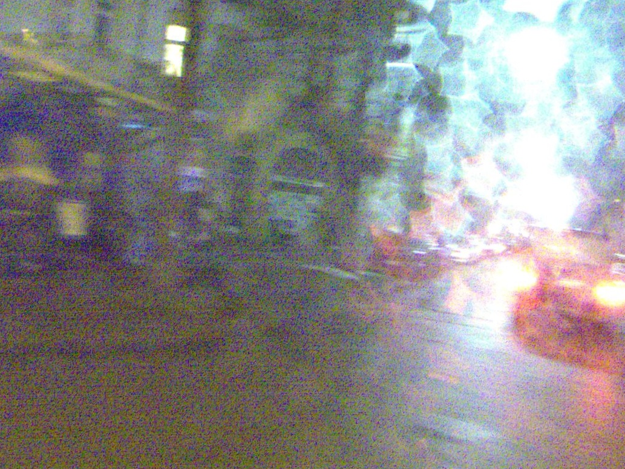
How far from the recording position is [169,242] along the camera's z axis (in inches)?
303

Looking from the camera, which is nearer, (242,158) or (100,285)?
(100,285)

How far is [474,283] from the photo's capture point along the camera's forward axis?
2019 centimetres

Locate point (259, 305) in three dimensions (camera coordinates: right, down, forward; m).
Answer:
(-0.74, 0.93, 8.16)

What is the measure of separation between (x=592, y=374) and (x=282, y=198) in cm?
1759

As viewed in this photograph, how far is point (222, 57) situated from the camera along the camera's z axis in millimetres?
7249

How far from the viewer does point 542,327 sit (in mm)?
11947

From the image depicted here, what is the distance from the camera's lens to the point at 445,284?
18513 millimetres

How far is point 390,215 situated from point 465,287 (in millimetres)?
14427

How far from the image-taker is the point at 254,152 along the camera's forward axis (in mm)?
23783

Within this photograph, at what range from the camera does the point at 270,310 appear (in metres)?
8.50

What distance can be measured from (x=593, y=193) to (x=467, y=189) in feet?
169

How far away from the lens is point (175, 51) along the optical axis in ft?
25.6

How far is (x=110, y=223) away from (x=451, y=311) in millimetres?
6887

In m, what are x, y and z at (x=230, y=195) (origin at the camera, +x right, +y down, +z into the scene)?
(-3.29, -1.51, 23.56)

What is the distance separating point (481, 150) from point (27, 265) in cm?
6823

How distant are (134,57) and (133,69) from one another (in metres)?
0.41

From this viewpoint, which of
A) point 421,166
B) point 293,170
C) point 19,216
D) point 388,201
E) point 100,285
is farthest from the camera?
point 421,166

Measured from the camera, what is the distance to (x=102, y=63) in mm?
18969

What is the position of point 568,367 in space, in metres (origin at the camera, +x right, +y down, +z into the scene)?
(3.38, 1.70, 8.53)

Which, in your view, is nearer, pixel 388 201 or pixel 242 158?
pixel 242 158

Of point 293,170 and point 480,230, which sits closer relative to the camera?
point 293,170

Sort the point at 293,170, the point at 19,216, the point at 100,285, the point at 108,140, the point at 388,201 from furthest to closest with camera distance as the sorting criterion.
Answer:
the point at 388,201, the point at 293,170, the point at 108,140, the point at 100,285, the point at 19,216
